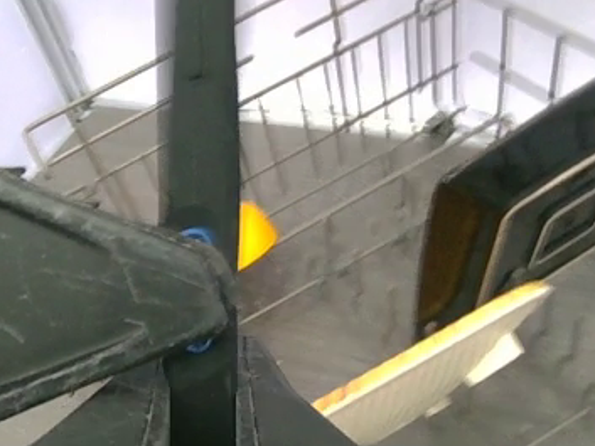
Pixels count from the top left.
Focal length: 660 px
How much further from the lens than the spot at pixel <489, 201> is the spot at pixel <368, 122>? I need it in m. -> Approximately 0.400m.
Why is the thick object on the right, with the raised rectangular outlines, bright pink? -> It isn't pink; the object on the right is mostly black.
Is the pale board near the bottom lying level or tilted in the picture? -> Tilted, right end higher
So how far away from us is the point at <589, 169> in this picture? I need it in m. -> Approximately 0.401m.
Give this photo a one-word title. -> Rack
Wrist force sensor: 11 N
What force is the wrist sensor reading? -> The wrist force sensor reads 11 N.
